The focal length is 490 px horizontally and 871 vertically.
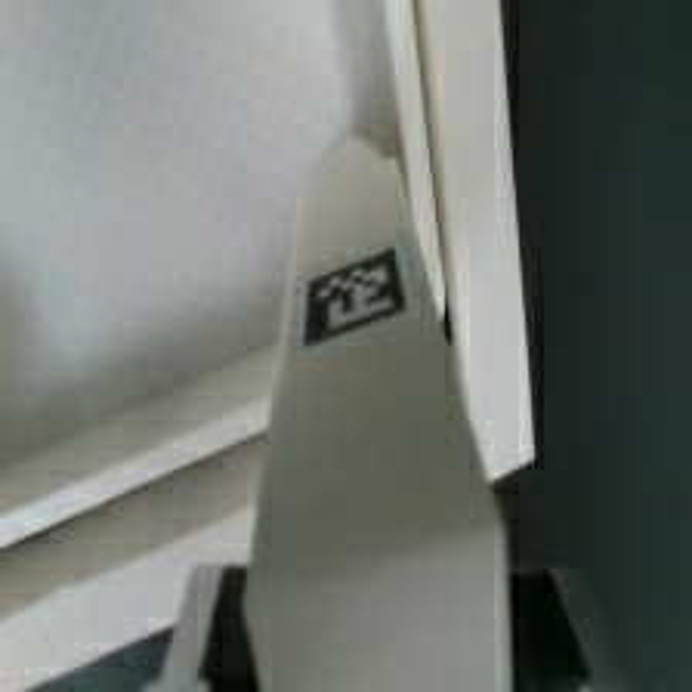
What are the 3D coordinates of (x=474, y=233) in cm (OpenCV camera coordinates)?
(4.0, -2.0, 15.8)

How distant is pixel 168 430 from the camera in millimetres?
186

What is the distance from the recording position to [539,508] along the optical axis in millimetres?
218

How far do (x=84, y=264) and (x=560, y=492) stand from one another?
202 millimetres

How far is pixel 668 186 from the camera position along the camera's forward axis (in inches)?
7.26

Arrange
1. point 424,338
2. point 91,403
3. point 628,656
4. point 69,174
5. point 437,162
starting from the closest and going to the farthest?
point 424,338, point 437,162, point 69,174, point 91,403, point 628,656

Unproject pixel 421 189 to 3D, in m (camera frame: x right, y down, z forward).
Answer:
(0.022, -0.027, 0.155)

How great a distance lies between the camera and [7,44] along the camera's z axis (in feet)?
0.541

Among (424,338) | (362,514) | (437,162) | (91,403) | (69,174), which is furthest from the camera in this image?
(91,403)

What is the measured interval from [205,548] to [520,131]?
0.476 feet

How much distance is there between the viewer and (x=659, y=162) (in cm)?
18.2

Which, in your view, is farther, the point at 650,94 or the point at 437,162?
the point at 650,94

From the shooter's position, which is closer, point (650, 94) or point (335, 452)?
point (335, 452)

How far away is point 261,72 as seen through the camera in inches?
6.68

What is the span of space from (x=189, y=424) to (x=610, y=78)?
0.169m

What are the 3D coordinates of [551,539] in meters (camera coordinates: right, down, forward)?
(0.091, 0.051, 0.222)

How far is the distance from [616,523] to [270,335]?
161mm

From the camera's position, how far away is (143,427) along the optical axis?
191 millimetres

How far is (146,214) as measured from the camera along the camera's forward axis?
0.591 ft

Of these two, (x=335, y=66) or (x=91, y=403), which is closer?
(x=335, y=66)

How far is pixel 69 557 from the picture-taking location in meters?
0.194

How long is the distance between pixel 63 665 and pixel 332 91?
16.3 cm

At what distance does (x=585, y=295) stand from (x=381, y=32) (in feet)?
0.327
